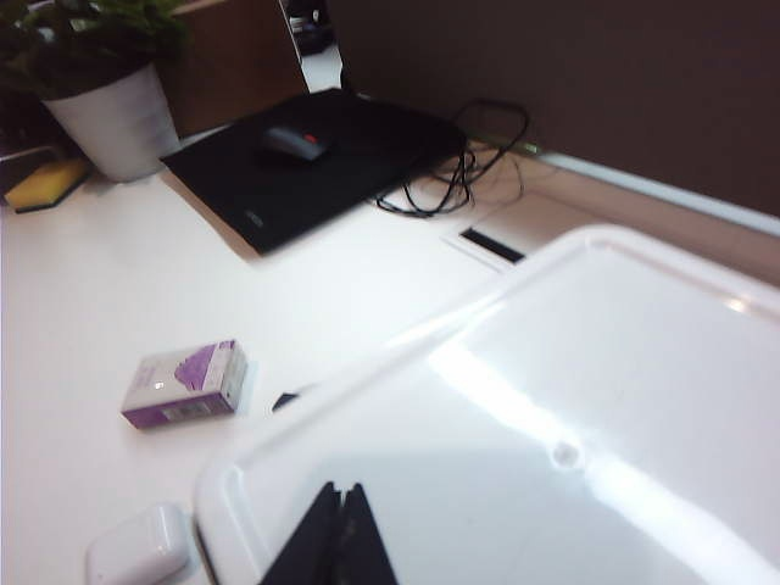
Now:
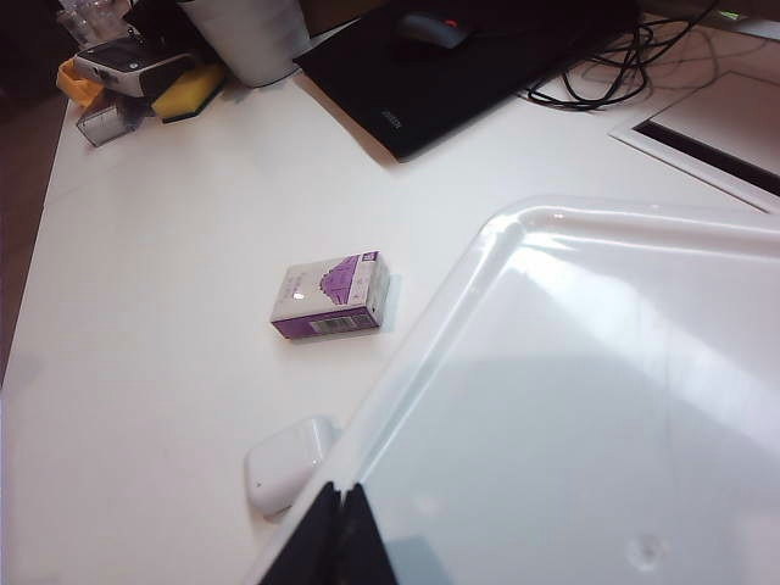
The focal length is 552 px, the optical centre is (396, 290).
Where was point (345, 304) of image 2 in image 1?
[199, 390]
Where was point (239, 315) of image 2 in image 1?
[87, 407]
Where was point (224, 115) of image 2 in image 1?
[85, 207]
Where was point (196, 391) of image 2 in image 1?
[35, 489]
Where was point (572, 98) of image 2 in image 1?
[411, 207]
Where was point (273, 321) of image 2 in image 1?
[124, 410]
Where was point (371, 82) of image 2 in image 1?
[236, 184]
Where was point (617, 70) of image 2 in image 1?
[447, 186]
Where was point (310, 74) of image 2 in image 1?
[176, 173]
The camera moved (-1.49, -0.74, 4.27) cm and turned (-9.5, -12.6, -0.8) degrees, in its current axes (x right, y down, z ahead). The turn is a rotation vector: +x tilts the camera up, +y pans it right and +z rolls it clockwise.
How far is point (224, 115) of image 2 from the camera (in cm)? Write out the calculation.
In image 1: (85, 207)
Lens distortion: small
With the camera's turn undone = (85, 207) rotated by (9.5, 12.6, 0.8) degrees = (223, 119)
Disparity in y = 119 - 115 = 4 px, too small to triangulate
Depth ≈ 77.6 cm
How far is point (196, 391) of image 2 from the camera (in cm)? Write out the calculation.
In image 1: (35, 489)
Lens distortion: small
With the camera's turn undone = (35, 489) rotated by (9.5, 12.6, 0.8) degrees = (197, 372)
Disparity in y = 372 - 391 = -19 px
Pixels from centre = 372 - 290 = 82 px
Depth = (focal length · move down - pixels from centre · move ahead) / disparity = (552 · (-0.74) - 82 · 4.27) / (-19) = (-408.48 - 350.14) / (-19) = -758.62 / (-19) = 39.9 cm
